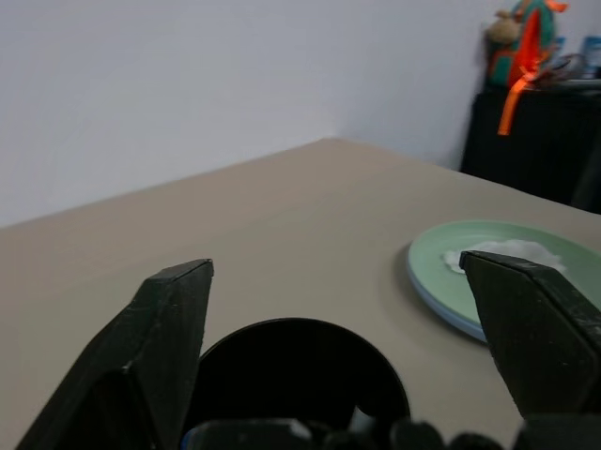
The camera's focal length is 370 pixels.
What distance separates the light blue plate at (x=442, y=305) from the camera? Roughly 12.0 inches from the viewpoint.
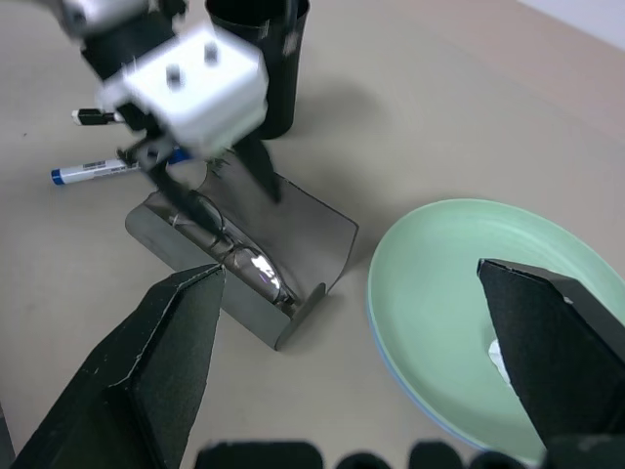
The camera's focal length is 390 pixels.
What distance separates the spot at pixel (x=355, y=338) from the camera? Roughly 10.0 inches from the viewpoint.
